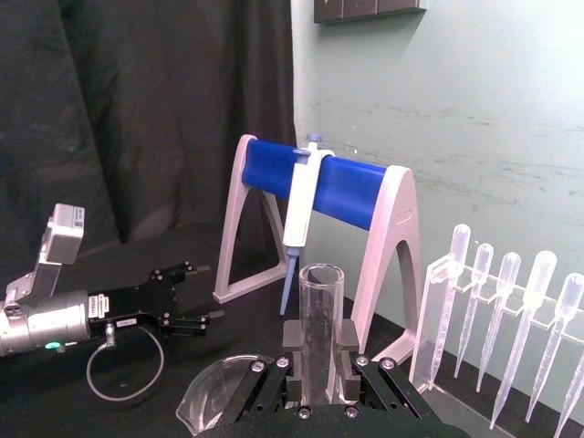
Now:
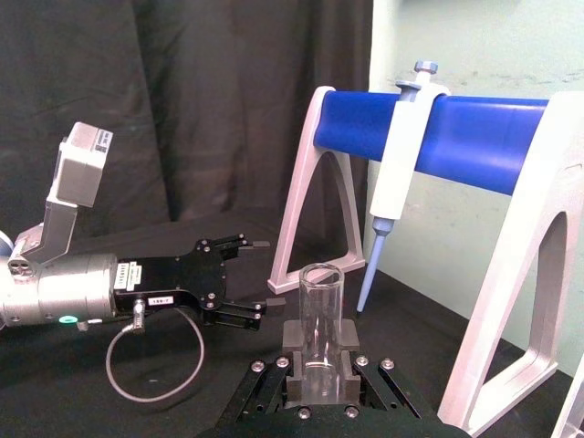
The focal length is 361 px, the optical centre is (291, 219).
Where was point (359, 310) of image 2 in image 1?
[282, 314]
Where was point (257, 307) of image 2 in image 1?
[202, 319]
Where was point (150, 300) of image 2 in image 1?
[117, 323]
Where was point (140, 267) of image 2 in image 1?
[107, 298]
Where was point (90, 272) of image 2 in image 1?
[69, 307]
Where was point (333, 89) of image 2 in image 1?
[255, 138]
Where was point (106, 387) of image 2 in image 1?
[84, 394]
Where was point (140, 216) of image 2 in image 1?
[91, 241]
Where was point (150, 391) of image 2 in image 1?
[122, 392]
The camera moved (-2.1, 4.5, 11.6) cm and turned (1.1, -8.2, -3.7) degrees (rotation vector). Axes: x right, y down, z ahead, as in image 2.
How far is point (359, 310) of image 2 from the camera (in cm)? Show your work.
Same point in image 1: (282, 314)
Lens distortion: small
With the camera's turn undone = (282, 314) rotated by (-1.1, 8.2, 3.7) degrees = (327, 323)
Parallax in x = 327 − 359 = -32 px
Pixels from centre = 327 − 291 = 36 px
Depth = (focal length × move right − pixels from centre × move ahead) ÷ parallax = (361 × (-2.1) − 36 × 11.6) ÷ (-32) = (-758.1 − 417.6) ÷ (-32) = -1175.7 ÷ (-32) = 36.7 cm
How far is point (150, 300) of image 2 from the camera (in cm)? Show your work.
Same point in image 1: (117, 323)
Lens distortion: small
With the camera's turn undone = (117, 323) rotated by (-1.1, 8.2, 3.7) degrees = (170, 315)
Parallax in x = 170 − 150 = 20 px
Pixels from centre = 170 − 291 = -121 px
Depth = (focal length × move right − pixels from centre × move ahead) ÷ parallax = (361 × (-2.1) − (-121) × 11.6) ÷ 20 = (-758.1 − (-1403.6)) ÷ 20 = 645.5 ÷ 20 = 32.3 cm
